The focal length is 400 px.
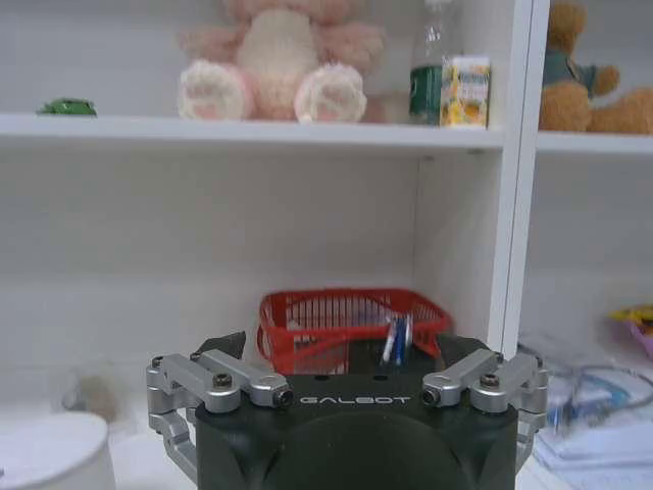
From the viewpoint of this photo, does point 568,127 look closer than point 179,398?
No

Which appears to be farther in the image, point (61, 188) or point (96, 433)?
point (61, 188)

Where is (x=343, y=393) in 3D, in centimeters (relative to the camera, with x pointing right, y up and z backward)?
(0.7, -4.7, -12.8)

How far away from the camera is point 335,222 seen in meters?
0.646

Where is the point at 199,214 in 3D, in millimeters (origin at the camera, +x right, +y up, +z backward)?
(-188, 52, -615)

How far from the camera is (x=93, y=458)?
0.288 metres

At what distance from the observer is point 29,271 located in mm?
596

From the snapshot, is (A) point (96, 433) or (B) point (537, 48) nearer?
(A) point (96, 433)

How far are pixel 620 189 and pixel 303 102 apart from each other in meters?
0.627

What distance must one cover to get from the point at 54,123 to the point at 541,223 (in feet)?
2.335

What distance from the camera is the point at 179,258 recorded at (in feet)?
2.042

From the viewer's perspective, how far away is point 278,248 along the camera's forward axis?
2.102ft

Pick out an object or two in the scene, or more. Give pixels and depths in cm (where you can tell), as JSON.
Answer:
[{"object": "red basket", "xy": [352, 322]}, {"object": "tiny green toy car", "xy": [67, 106], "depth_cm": 39.3}]

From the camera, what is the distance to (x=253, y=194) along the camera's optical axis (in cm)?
62.1

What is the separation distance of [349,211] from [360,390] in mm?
527

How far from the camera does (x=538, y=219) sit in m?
0.693

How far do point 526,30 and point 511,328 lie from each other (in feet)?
1.031

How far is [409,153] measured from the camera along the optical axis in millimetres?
510
